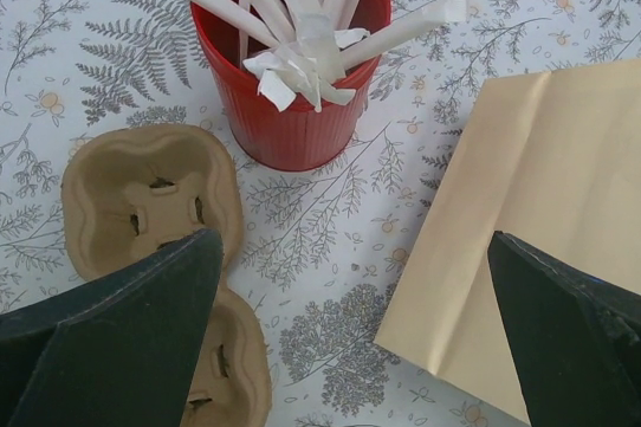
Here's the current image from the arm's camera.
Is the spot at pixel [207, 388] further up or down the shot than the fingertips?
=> down
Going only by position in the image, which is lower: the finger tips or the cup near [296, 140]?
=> the finger tips
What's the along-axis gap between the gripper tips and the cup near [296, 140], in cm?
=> 13.5 cm
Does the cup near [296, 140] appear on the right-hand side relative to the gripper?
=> no
